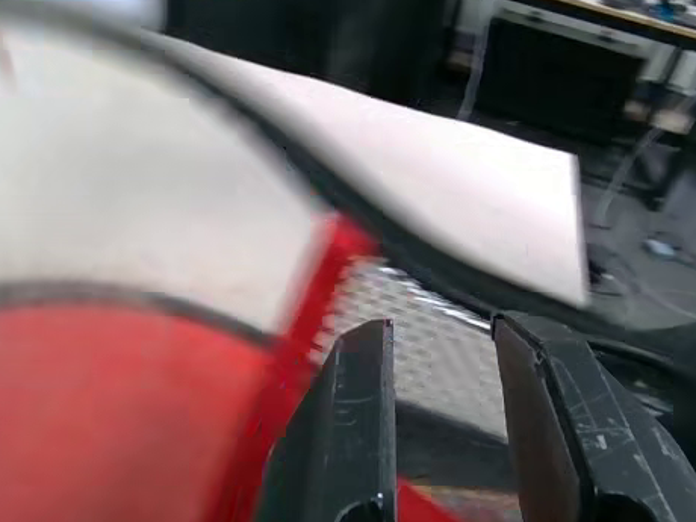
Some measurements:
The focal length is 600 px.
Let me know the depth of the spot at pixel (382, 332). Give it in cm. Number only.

9.1

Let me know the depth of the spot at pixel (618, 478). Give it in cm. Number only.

6.3

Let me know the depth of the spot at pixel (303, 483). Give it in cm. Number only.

6.5

